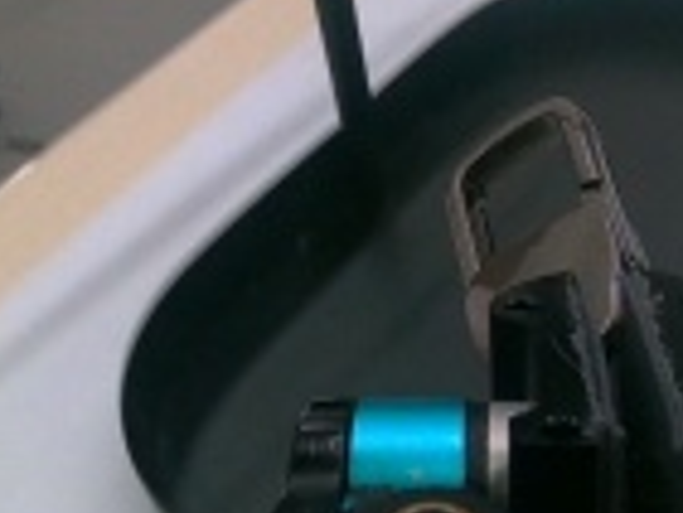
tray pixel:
(210, 476)
